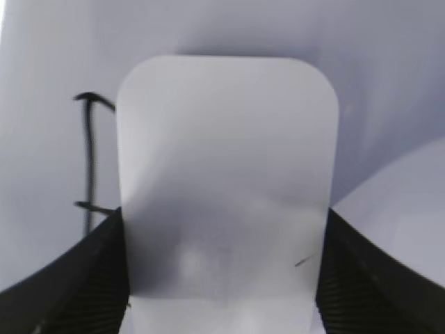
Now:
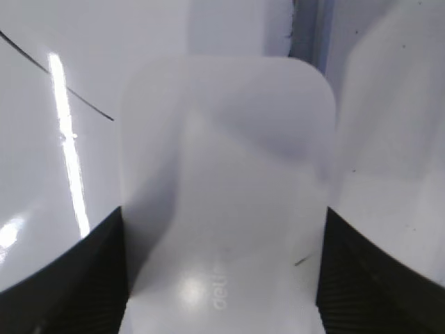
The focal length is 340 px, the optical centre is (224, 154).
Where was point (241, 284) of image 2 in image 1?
out of view
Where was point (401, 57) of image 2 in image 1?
out of view
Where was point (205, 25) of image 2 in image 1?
out of view
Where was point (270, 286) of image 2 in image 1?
out of view
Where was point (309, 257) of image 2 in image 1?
moved
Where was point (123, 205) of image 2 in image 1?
moved
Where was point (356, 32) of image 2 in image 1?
out of view
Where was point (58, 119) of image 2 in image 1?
out of view
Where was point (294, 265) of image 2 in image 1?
moved
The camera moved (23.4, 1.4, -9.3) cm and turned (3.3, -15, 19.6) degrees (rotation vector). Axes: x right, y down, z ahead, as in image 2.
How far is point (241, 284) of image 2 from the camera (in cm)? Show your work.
In image 1: out of view, so can't triangulate
Depth ≈ 10.9 cm
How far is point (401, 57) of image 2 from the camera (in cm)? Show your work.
In image 1: out of view, so can't triangulate
Depth ≈ 15.9 cm
